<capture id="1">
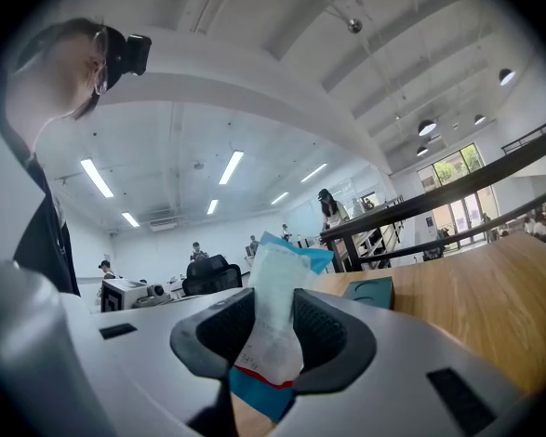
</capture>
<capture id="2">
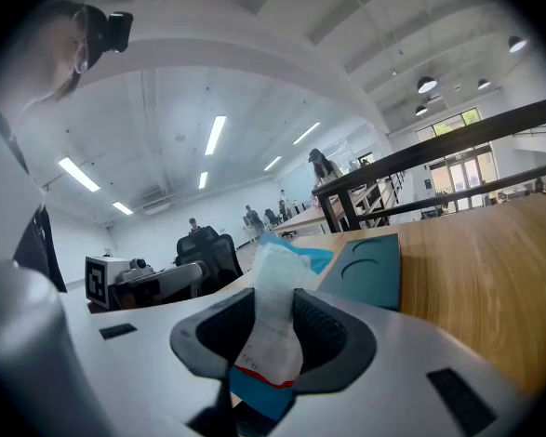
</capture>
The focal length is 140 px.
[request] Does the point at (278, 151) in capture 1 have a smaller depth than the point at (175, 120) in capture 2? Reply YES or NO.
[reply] NO
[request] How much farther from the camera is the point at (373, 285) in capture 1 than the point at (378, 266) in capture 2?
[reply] 0.14 m
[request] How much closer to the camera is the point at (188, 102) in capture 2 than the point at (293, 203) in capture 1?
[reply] 4.79 m
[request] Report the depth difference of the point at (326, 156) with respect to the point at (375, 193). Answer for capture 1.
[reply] around -1.04 m
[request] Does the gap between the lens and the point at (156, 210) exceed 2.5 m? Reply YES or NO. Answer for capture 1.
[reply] YES
